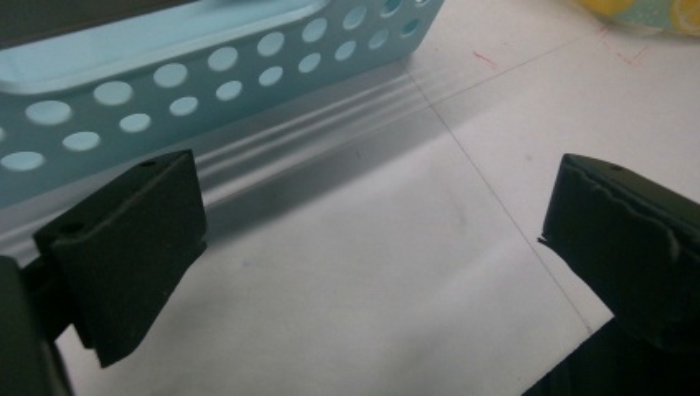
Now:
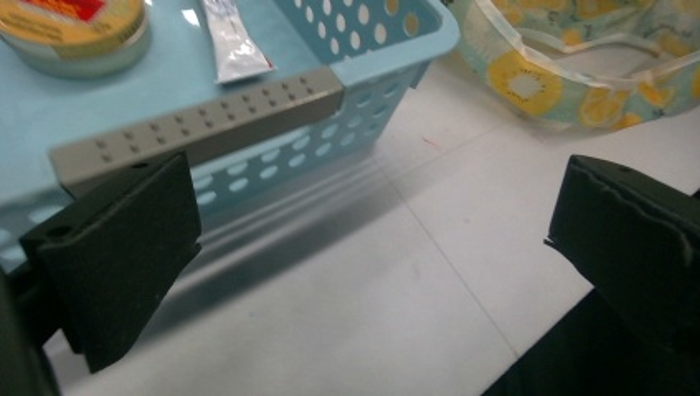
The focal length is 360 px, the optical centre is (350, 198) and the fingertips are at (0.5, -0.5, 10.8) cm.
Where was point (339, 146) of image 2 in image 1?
[366, 48]
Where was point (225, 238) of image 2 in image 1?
[216, 165]
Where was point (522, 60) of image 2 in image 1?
out of view
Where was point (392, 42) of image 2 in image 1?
out of view
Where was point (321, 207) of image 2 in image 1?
[341, 132]
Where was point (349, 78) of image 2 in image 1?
out of view
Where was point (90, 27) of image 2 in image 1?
out of view
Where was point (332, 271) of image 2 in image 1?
[353, 213]
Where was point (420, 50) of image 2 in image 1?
out of view
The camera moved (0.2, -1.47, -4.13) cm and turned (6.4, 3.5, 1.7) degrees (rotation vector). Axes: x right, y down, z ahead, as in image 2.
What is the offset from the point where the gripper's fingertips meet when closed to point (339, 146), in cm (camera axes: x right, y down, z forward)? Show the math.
In image 1: (366, 48)
Lens distortion: small
Without the rotation = (366, 48) rotated by (-6.4, -3.5, -1.7) degrees = (340, 93)
Disparity in y = 93 − 146 = -53 px
Pixels from centre = 93 − 198 = -105 px
Depth = (focal length × move down − pixels from centre × move ahead) / disparity = (360 × (-1.47) − (-105) × (-4.13)) / (-53) = (-529.2 − 433.65) / (-53) = -962.85 / (-53) = 18.2 cm
Right of the camera = (x − centre x) × depth / focal length = (339 − 350) × 18.2 / 360 = -0.6 cm
Down from the camera = (y − centre y) × depth / focal length = (146 − 198) × 18.2 / 360 = -2.6 cm
From the fingertips = (right, down, depth) − fingertips = (-0.6, -2.6, 18.2) − (0.5, -0.5, 10.8) = (-1.1, -2.1, 7.4) cm
Between the fingers? no
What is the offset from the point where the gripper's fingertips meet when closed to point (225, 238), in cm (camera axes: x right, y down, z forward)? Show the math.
In image 1: (216, 165)
Lens distortion: small
Without the rotation = (216, 165) rotated by (-6.4, -3.5, -1.7) degrees = (190, 209)
Disparity in x = 190 − 225 = -35 px
Pixels from centre = 190 − 350 = -160 px
Depth = (focal length × move right − pixels from centre × move ahead) / disparity = (360 × 0.2 − (-160) × (-4.13)) / (-35) = (72 − 660.8) / (-35) = -588.8 / (-35) = 16.8 cm
Right of the camera = (x − centre x) × depth / focal length = (225 − 350) × 16.8 / 360 = -5.8 cm
Down from the camera = (y − centre y) × depth / focal length = (238 − 198) × 16.8 / 360 = 1.9 cm
From the fingertips = (right, down, depth) − fingertips = (-5.8, 1.9, 16.8) − (0.5, -0.5, 10.8) = (-6.3, 2.4, 6.0) cm
Between the fingers? no
